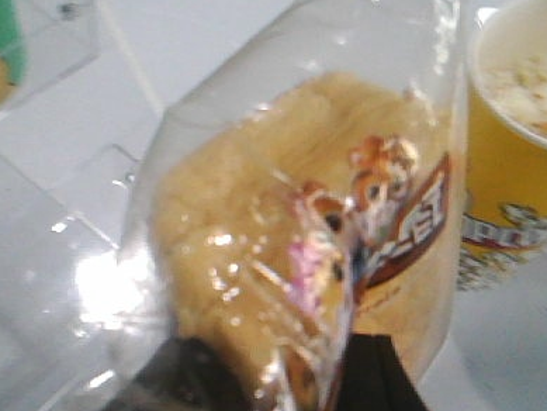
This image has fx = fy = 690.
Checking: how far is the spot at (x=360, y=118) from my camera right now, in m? 0.128 m.
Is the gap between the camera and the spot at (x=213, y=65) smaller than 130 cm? Yes.
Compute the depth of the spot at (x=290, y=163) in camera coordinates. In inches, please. 4.5 in.
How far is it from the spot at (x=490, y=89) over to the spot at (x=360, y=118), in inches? 10.3 in.
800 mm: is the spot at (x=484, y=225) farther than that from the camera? No.
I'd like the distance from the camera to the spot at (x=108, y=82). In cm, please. 56.1 cm.
